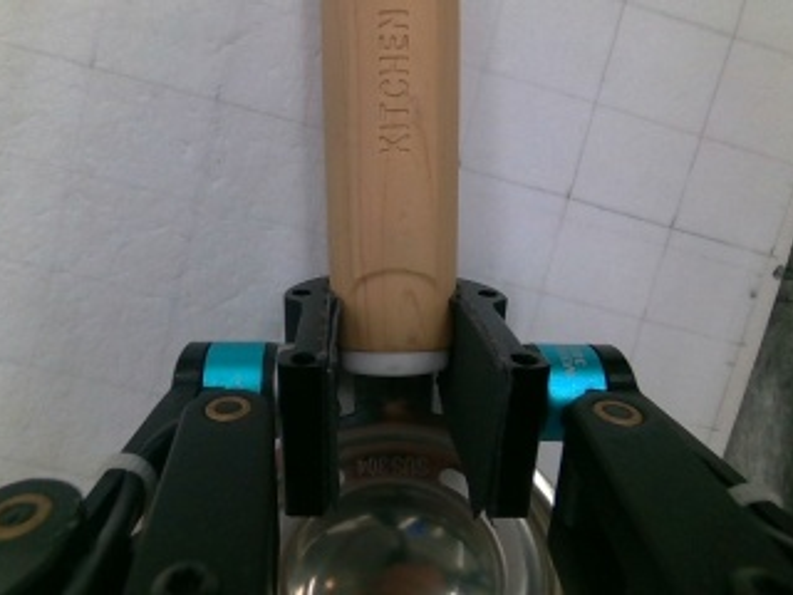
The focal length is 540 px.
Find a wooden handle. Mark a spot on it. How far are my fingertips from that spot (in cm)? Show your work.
Where the fingertips would meet: at (383, 333), depth ≈ 11.4 cm
Wooden handle: at (390, 38), depth ≈ 7.6 cm
Ahead = object depth − fingertip depth = 7.6 − 11.4 = -3.8 cm
Right of the fingertips ≈ -0.2 cm
Down from the fingertips ≈ -4.4 cm
Straight-line distance = √(ahead² + right² + down²) = √((-3.8)² + (-0.2)² + (-4.4)²) = 5.8 cm
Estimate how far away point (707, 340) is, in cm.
11.6
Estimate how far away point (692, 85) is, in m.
0.108
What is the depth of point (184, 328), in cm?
10.8
